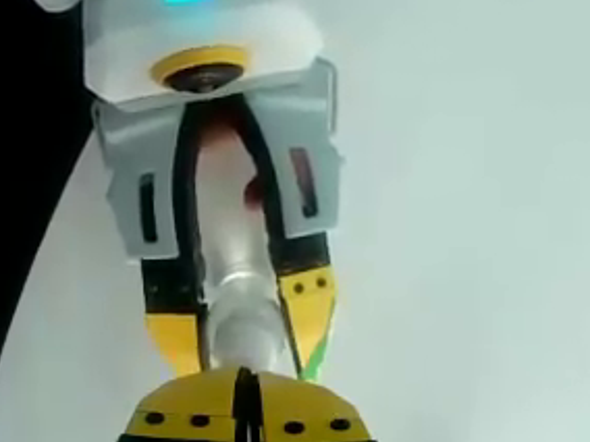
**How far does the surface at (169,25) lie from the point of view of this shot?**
9.2 cm

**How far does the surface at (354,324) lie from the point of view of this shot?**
24.7 cm

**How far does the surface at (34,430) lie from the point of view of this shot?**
22.8 cm

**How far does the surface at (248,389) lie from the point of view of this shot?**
10.3 cm

